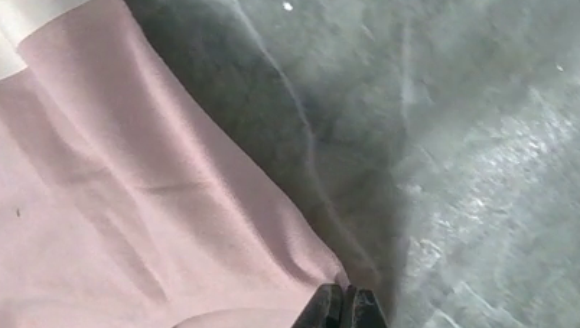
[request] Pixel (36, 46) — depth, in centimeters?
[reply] 18.0 centimeters
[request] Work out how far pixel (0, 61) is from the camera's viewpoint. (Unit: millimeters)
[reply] 195 millimeters
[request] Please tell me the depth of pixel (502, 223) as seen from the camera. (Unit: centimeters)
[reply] 16.9 centimeters
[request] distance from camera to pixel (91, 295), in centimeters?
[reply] 23.5 centimeters
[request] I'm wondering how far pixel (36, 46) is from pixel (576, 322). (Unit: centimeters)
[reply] 17.2 centimeters
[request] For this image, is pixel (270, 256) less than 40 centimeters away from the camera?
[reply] yep
